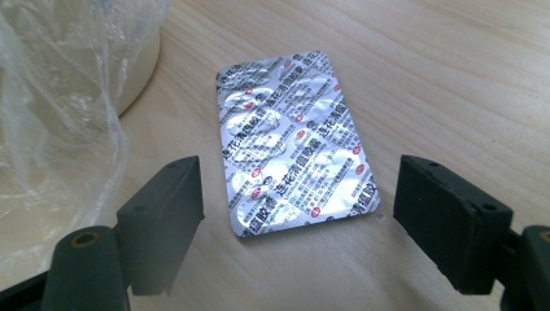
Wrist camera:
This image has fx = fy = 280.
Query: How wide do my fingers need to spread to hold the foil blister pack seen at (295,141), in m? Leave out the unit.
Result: 0.058
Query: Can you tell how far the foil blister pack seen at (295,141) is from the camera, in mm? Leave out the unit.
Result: 119
